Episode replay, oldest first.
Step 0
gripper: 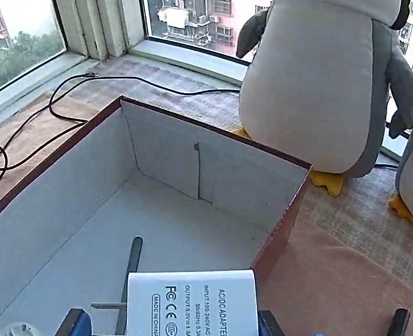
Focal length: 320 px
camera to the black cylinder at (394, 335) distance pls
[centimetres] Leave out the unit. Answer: 22.2
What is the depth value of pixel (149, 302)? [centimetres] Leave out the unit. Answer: 9.8
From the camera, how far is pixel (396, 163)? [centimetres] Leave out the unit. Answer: 39.4
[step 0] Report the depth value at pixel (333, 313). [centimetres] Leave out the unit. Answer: 25.3
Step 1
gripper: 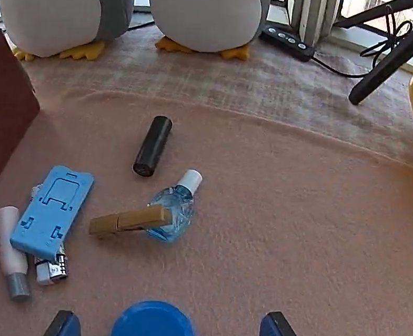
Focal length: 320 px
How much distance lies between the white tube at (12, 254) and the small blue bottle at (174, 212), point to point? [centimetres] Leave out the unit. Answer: 11.6
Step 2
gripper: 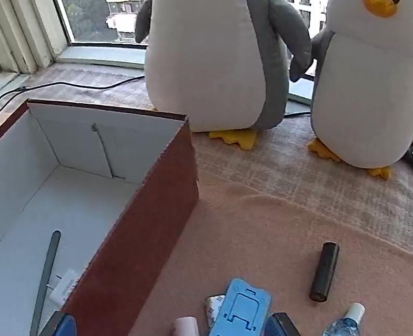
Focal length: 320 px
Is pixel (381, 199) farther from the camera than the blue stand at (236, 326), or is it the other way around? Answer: pixel (381, 199)
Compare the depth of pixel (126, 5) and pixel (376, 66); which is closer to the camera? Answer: pixel (376, 66)
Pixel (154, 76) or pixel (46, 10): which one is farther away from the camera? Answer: pixel (46, 10)
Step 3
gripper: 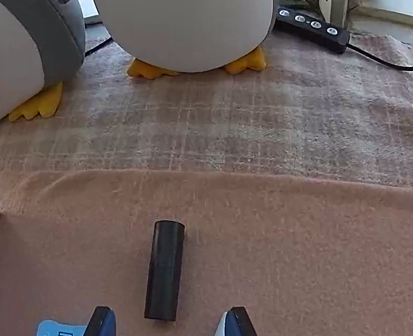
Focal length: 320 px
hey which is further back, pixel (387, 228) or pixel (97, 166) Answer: pixel (97, 166)
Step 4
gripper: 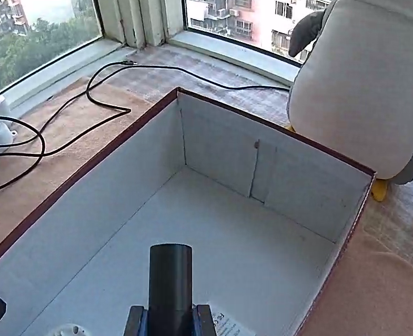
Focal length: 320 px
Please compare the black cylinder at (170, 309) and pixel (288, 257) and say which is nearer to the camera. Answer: black cylinder at (170, 309)
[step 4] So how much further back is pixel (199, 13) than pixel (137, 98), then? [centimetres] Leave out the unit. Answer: 9.7
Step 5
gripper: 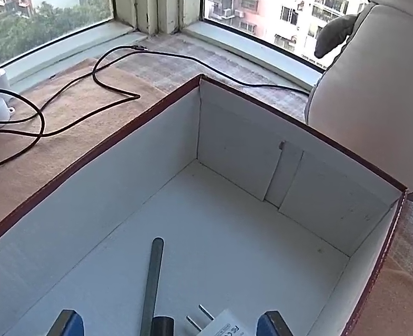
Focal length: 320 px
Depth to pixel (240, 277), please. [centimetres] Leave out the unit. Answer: 25.4
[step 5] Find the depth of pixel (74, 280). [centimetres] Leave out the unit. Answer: 23.7
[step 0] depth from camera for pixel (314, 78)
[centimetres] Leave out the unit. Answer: 30.4
